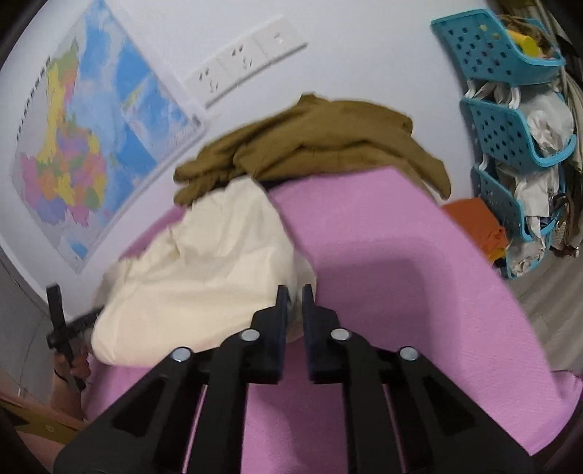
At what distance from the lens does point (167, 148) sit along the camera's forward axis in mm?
453

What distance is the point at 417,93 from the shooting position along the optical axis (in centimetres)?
39.2

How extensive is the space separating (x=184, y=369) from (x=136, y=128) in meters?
0.584

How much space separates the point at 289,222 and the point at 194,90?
0.394 m

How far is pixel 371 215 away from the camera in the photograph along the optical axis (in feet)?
0.640

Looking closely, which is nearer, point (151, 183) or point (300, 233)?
point (300, 233)

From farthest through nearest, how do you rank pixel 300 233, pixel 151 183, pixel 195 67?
1. pixel 151 183
2. pixel 195 67
3. pixel 300 233

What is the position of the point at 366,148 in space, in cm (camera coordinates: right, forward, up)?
(9.1, 24.7, 11.2)

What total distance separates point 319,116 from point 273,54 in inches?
8.86

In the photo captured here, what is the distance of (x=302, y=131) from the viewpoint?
11.20 inches

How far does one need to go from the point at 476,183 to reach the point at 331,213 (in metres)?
0.625

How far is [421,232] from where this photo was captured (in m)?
0.152

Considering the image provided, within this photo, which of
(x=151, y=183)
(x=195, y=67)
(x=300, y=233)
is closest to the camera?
(x=300, y=233)

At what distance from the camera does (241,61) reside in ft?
1.158

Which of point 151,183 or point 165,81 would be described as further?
point 151,183

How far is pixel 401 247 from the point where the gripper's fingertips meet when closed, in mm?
92

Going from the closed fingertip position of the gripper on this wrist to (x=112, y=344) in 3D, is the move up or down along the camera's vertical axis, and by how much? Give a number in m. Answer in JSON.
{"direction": "down", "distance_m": 0.069}

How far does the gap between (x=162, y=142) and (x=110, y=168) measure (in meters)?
0.196

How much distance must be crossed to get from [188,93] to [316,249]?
453 millimetres

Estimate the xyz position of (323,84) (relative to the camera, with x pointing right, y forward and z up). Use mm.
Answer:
(68, 396, 337)

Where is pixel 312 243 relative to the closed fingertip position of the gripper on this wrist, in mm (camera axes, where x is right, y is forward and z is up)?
(19, 85, 33)

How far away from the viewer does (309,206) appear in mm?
257

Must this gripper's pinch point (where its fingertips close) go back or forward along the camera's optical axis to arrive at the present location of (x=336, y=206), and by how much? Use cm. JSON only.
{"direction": "forward", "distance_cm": 10.2}

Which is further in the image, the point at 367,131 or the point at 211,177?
the point at 211,177

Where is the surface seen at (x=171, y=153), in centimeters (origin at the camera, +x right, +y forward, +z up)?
(-29.5, 46.3, 21.2)

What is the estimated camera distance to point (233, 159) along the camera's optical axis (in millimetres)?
398

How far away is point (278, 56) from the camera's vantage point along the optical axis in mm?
351
